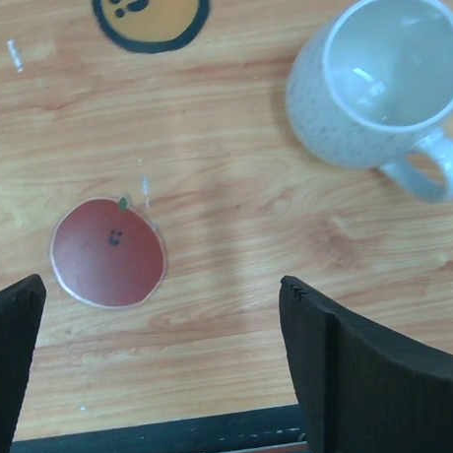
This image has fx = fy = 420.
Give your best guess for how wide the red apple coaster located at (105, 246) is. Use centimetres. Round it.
9 centimetres
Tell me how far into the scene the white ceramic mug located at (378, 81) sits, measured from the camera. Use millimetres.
300 millimetres
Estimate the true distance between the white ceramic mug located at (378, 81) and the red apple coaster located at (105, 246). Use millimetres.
231 millimetres
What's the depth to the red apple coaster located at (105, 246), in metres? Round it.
0.32 metres
